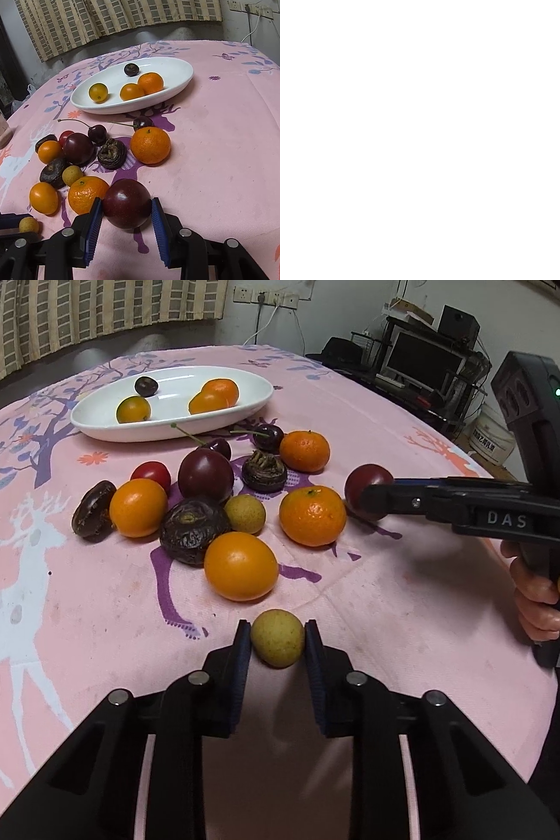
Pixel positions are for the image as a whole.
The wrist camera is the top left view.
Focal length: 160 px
[request] Give me the width of the dark red plum at [126, 204], please.
[reply] 0.037m.
[request] Which sits further from the lens, the white oval plate at [181, 83] or the dark red plum at [126, 204]?
[reply] The white oval plate.
